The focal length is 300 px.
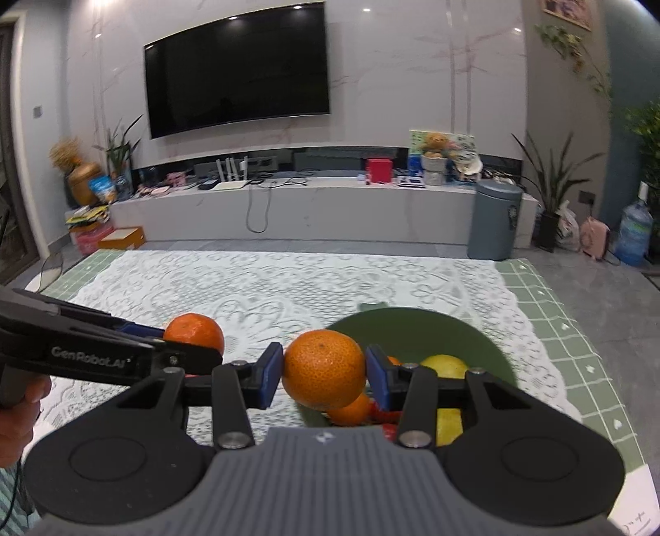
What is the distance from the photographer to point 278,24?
1290 mm

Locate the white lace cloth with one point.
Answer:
(246, 289)

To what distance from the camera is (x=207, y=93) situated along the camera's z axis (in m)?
1.54

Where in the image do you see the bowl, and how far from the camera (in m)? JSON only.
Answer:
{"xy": [432, 329], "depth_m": 0.315}

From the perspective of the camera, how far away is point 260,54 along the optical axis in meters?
1.40

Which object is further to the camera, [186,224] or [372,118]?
[186,224]

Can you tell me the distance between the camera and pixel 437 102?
1.50 m

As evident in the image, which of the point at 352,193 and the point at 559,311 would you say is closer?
the point at 559,311

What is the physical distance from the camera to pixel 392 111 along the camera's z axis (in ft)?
5.13

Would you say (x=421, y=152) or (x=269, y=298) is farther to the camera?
(x=421, y=152)

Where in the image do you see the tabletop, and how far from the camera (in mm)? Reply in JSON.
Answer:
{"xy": [288, 285], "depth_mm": 539}

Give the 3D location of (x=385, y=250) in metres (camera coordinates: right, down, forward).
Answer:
(0.322, -0.149, 1.620)

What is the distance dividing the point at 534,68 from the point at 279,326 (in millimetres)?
2079

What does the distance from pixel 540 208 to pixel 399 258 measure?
1.53 metres

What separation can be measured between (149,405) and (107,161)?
8.689ft

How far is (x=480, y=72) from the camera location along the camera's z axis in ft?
4.42

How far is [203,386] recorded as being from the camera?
0.09m

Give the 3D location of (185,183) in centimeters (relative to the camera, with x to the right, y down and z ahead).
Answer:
(-97.3, -66.2, 193.3)

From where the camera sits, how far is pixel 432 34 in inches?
50.34

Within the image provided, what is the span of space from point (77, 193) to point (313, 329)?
2.49 m
